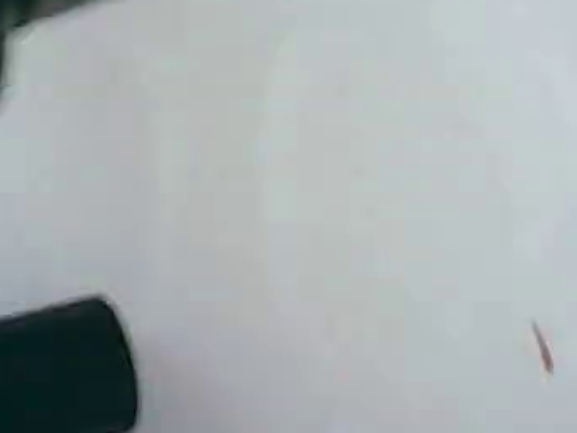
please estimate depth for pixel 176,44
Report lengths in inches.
5.1 inches.

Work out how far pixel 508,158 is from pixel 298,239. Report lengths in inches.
1.9 inches.

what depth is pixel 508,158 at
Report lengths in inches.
6.1 inches.

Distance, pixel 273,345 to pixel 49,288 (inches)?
1.5 inches.

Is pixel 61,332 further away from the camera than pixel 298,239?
No.

